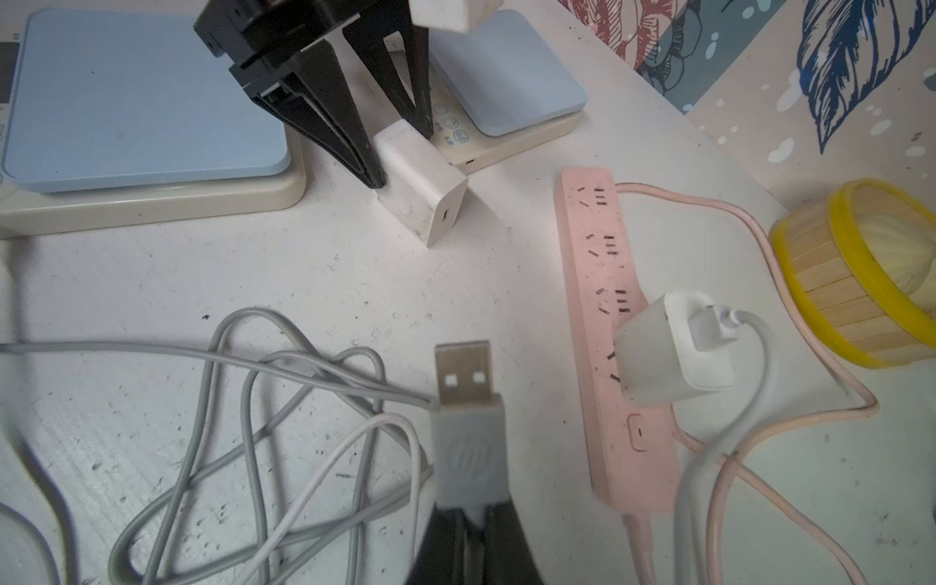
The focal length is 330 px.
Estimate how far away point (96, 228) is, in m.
0.19
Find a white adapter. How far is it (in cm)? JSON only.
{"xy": [668, 370], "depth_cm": 15.9}
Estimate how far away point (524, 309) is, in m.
0.24
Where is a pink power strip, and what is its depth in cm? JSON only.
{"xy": [629, 435], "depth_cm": 19.2}
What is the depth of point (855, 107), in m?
0.35
